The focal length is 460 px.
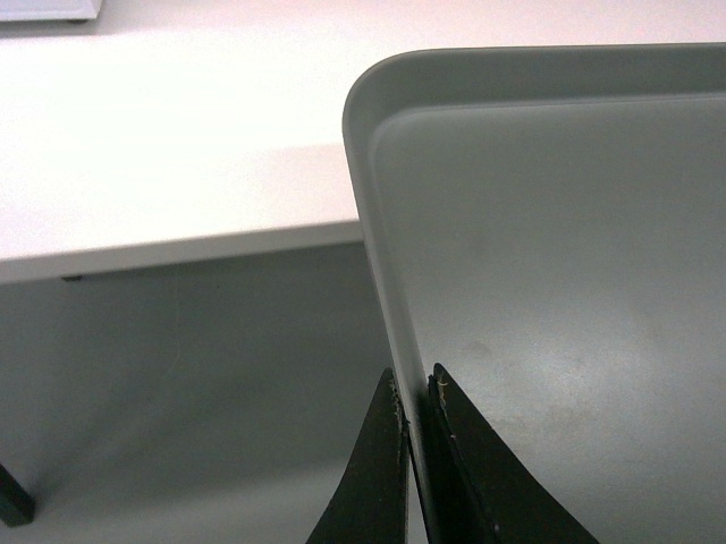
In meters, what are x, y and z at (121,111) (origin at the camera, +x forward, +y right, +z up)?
(0.341, -0.186, 0.127)

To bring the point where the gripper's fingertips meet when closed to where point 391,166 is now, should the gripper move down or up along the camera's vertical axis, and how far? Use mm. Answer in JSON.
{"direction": "up", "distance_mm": 57}

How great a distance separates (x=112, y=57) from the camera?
0.389 metres

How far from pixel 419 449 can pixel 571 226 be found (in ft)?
0.267

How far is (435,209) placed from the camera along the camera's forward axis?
0.130 m

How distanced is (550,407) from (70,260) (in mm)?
269

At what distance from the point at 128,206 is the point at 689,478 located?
298mm

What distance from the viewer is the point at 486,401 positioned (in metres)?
0.102

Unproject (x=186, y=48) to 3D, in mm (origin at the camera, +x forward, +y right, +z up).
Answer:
(406, -165, 209)

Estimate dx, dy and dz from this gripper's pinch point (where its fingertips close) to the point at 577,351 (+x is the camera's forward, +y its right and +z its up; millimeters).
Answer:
(10, 42, 5)

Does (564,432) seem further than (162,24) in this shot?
No

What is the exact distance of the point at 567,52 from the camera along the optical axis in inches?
5.85

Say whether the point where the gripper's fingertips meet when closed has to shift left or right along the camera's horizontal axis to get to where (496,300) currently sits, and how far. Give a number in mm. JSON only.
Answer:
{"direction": "right", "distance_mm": 23}

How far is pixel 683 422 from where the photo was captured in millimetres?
105

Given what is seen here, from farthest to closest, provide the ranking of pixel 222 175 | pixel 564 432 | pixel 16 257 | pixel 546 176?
pixel 222 175
pixel 16 257
pixel 546 176
pixel 564 432

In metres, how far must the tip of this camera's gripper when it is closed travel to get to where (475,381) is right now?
0.016

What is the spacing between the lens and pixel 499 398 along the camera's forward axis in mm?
103

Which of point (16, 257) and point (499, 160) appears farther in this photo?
point (16, 257)

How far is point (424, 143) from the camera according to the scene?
0.144m

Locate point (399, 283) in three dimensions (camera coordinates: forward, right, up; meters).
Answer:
(0.116, 0.007, -0.001)

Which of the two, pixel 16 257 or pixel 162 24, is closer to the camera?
pixel 16 257

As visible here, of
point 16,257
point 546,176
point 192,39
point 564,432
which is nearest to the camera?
point 564,432

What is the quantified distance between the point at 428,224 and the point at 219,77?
0.328m

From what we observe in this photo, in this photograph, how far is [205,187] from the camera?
0.296 m

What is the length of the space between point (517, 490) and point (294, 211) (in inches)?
9.60

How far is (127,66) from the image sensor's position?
0.383 metres

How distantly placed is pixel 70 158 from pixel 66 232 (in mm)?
71
